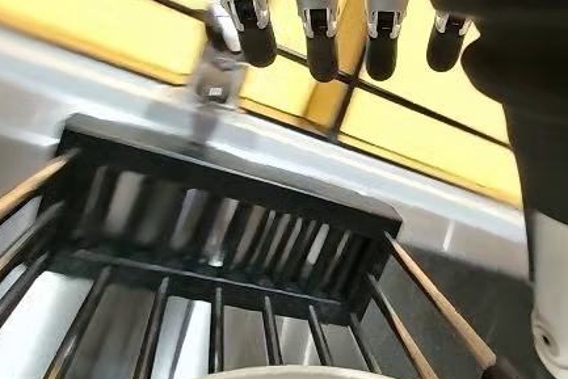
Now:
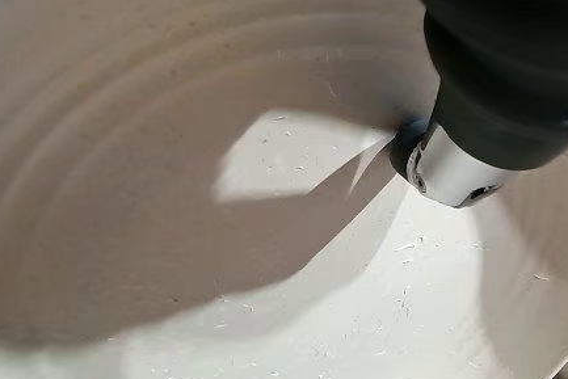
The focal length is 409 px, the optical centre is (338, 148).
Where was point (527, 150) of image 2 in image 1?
on the gripper
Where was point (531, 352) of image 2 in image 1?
out of view
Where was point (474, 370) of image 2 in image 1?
out of view
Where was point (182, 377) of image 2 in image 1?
out of view
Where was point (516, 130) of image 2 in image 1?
on the gripper
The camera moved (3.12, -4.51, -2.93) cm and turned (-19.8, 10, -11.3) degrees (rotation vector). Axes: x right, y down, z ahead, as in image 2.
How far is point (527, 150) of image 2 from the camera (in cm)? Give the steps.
In image 1: it moves with the camera, so can't triangulate
Depth by eye: about 8.2 cm
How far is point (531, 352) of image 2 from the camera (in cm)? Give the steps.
In image 1: out of view, so can't triangulate
Depth by eye: about 16.5 cm
